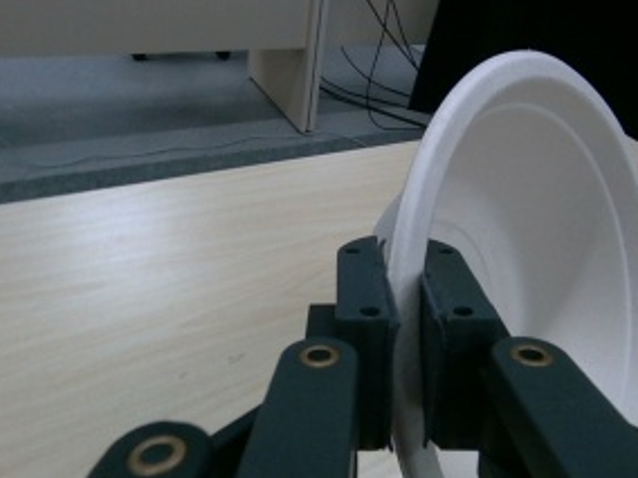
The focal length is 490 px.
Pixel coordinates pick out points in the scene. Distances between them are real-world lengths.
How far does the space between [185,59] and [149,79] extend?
0.911 feet

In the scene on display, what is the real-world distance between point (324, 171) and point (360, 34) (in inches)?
55.84

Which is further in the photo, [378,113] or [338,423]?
[378,113]

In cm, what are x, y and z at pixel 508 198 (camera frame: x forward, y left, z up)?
(17.5, -7.0, 1.5)

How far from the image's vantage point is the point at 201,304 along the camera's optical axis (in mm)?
335

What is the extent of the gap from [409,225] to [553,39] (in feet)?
5.047

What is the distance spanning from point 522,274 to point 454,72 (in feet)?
5.221

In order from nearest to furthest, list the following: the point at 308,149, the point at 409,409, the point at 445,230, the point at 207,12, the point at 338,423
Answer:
the point at 338,423 → the point at 409,409 → the point at 445,230 → the point at 207,12 → the point at 308,149

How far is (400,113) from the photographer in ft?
6.809

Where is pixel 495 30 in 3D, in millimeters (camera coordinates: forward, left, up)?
(1419, -525, 622)

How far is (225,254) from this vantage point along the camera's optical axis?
375mm

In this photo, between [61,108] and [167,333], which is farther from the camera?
[61,108]

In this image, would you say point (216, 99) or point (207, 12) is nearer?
point (207, 12)

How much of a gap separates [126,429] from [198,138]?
63.52 inches

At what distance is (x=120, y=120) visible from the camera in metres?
1.803

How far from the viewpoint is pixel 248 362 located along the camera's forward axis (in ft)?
0.994

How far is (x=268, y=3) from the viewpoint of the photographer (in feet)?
5.108

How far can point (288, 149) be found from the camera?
1786mm

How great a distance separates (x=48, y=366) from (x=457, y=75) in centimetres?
159.7

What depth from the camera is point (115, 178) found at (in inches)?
60.44

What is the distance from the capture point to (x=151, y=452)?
5.8 centimetres

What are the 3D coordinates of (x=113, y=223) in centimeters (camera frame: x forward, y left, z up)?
(39.0, 15.8, 1.2)

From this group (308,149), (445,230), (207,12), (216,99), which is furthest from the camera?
(216,99)
